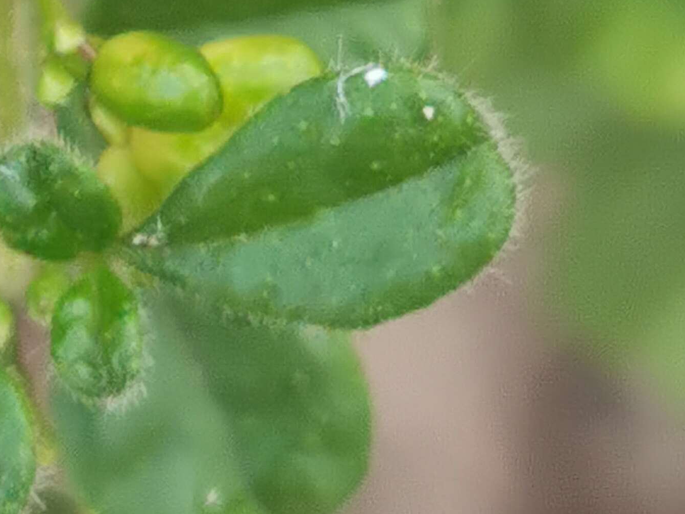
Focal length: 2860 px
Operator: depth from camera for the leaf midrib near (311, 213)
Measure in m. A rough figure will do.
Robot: The camera is 0.09 metres from the leaf midrib near (311, 213).
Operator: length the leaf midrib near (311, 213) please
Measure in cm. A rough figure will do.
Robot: Looks like 1 centimetre.
